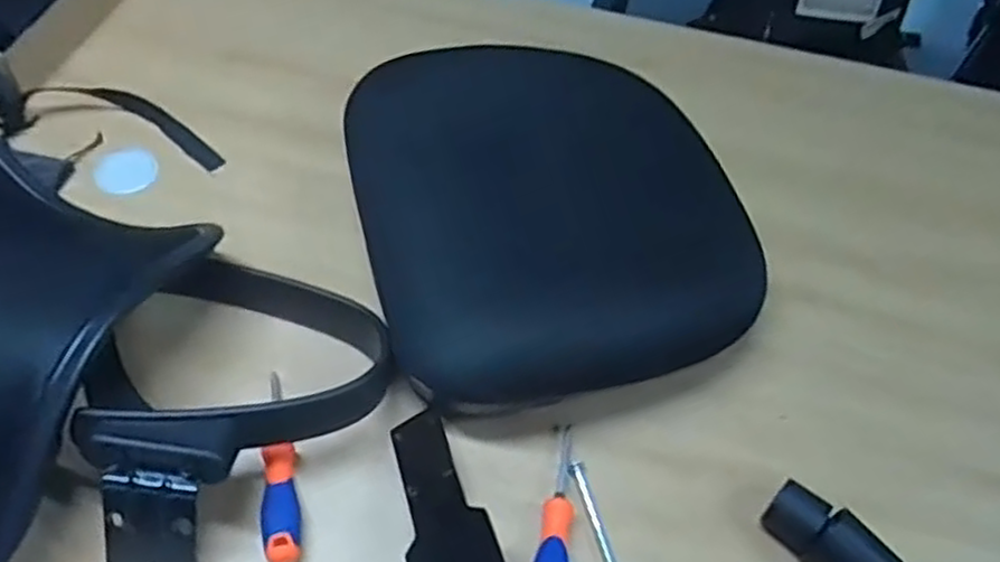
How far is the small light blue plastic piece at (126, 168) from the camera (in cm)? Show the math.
Opposite edges: (93, 171), (158, 171)
True size ≈ 7.4 cm
Apparent size = 158 − 93 = 65 px
Focal length ≈ 770 px
Distance = focal length × true size ÷ apparent size = 770 × 7.4 ÷ 65 = 87.7 cm
